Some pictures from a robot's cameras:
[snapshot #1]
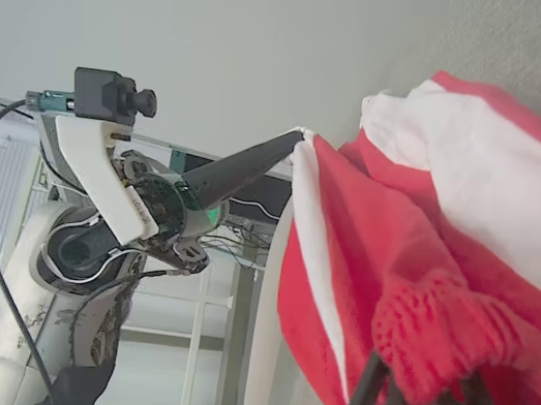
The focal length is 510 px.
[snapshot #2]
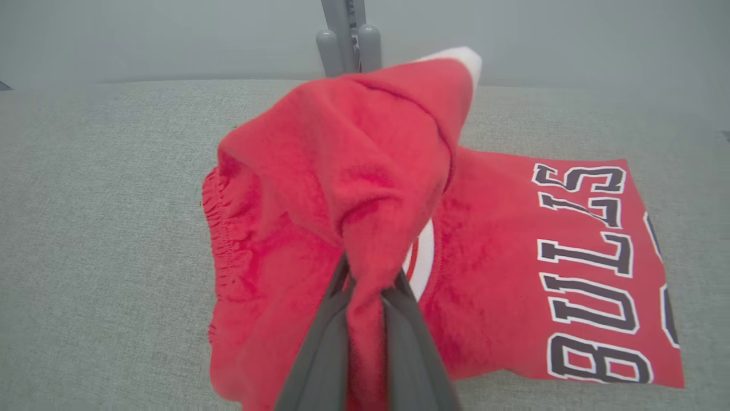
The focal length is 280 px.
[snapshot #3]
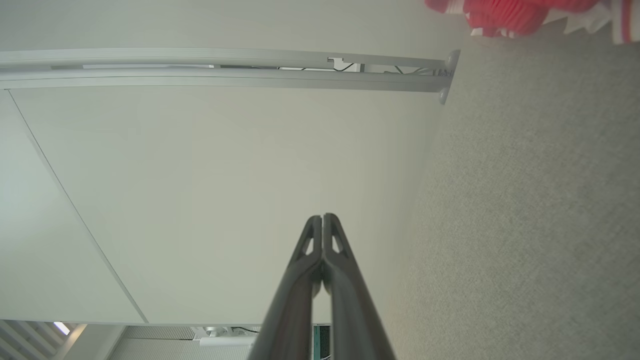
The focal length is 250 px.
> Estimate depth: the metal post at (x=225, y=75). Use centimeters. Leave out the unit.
54.3
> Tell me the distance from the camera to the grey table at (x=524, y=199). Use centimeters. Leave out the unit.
17.4
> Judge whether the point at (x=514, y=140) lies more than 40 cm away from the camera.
nope
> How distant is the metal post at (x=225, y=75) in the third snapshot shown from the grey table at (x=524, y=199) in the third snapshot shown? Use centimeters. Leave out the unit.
58.7
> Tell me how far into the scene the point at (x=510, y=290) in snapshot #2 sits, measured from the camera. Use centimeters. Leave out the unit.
15.1
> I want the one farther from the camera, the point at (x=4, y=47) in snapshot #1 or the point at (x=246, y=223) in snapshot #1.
point at (x=246, y=223) in snapshot #1
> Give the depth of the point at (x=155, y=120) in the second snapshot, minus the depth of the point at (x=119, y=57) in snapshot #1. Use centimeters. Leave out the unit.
-66.1
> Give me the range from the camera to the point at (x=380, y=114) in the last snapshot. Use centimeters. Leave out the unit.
59.5
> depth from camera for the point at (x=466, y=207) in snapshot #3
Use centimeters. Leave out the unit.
24.5
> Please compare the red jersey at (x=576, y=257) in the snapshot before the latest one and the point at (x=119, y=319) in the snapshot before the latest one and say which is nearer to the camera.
red jersey at (x=576, y=257) in the snapshot before the latest one
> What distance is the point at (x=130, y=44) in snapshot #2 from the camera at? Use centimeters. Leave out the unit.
54.4
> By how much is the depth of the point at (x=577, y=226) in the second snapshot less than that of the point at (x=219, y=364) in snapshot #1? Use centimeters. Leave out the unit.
236.2
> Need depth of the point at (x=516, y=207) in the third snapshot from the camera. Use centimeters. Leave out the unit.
18.1
